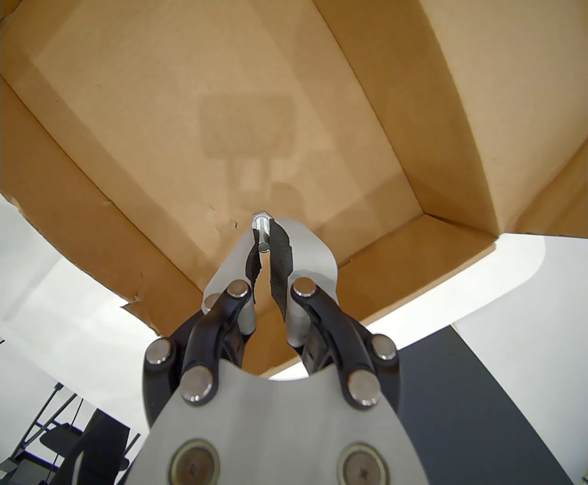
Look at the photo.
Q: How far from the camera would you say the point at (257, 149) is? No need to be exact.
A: 16 centimetres
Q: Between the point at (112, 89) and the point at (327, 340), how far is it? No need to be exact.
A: 21 centimetres
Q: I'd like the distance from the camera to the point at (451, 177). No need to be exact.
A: 13 centimetres
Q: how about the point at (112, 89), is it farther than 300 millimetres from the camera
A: Nope
